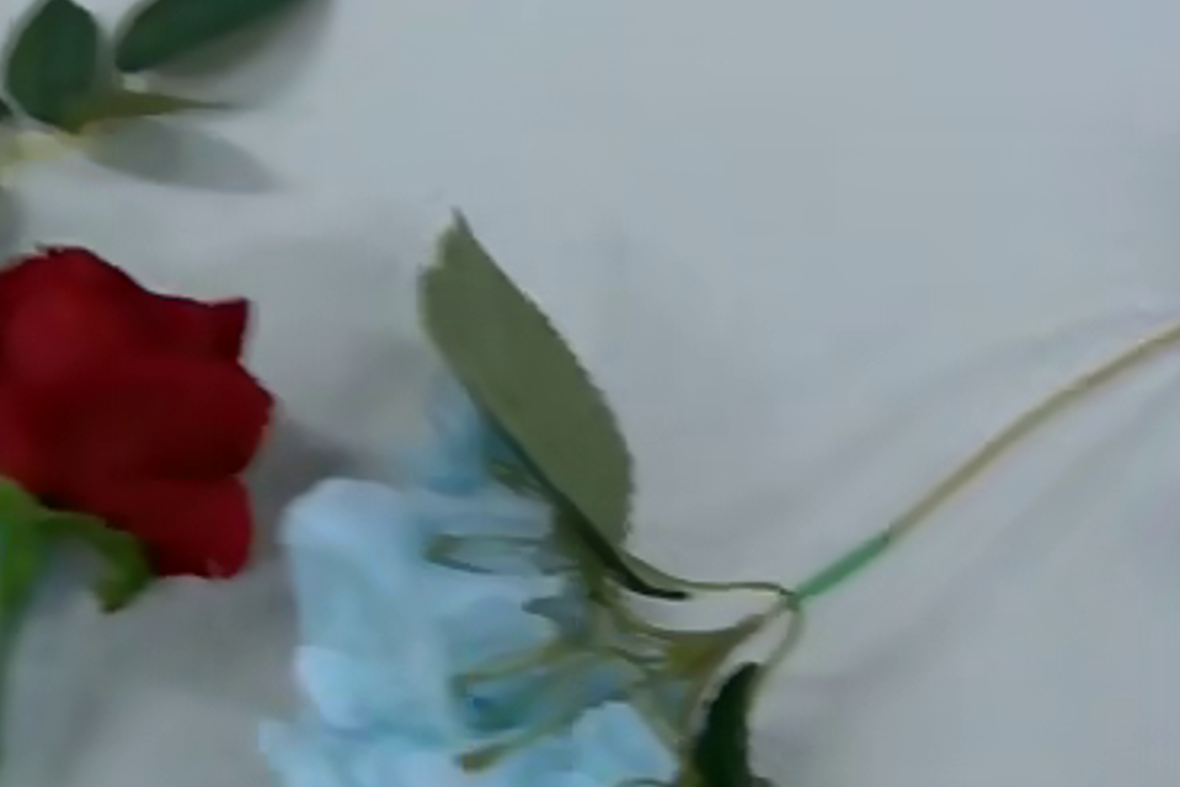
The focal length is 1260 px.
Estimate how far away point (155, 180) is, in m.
0.390
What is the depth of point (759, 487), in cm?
34.3
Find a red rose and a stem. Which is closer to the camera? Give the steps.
Red rose: pixel (71, 382), depth ≈ 28.4 cm
Stem: pixel (999, 446), depth ≈ 34.6 cm
Depths: 28.4 < 34.6
Closer to the camera: red rose
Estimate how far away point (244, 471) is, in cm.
35.0
